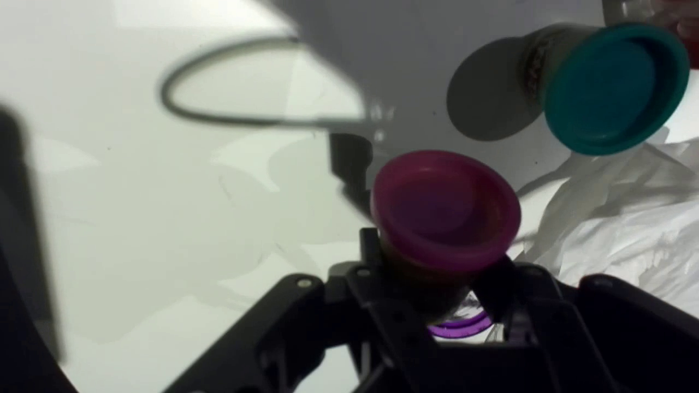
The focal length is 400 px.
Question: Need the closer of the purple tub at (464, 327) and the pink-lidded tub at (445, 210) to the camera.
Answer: the pink-lidded tub

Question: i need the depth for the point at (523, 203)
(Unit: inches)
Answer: 10 in

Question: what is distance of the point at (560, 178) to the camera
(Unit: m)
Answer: 0.24 m

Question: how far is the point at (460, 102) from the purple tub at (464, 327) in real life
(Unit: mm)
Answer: 122 mm

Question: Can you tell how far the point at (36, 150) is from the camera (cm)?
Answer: 23 cm

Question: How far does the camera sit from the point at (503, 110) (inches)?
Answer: 9 in

